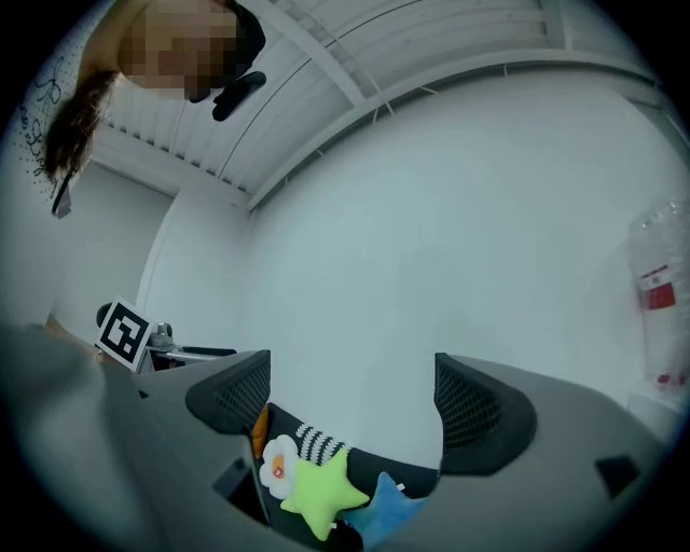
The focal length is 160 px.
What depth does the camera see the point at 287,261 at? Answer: 112.5 centimeters
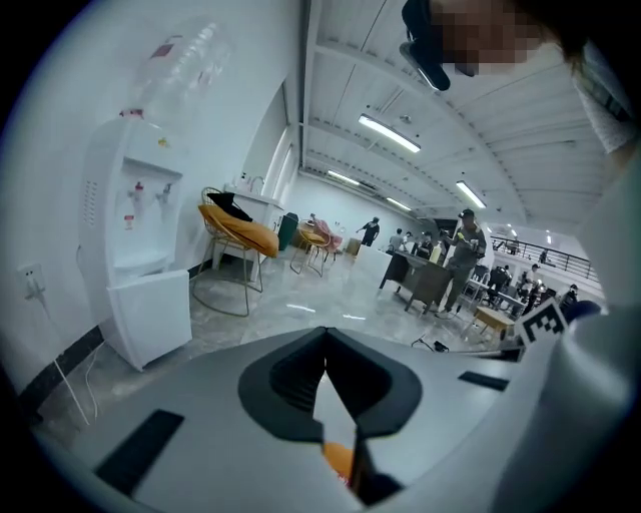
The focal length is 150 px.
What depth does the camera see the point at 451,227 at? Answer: 445.3 centimeters
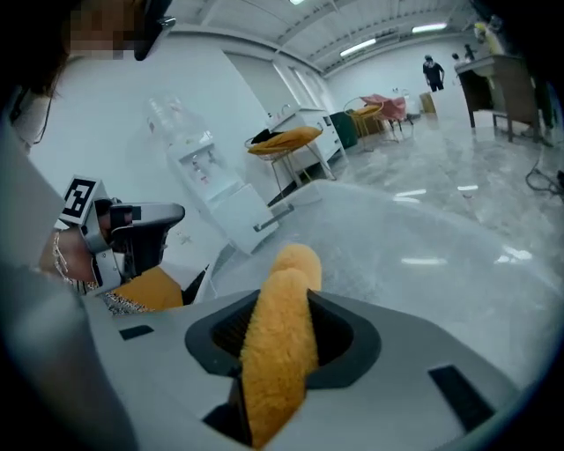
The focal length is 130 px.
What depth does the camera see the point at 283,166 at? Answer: 152.5 centimeters
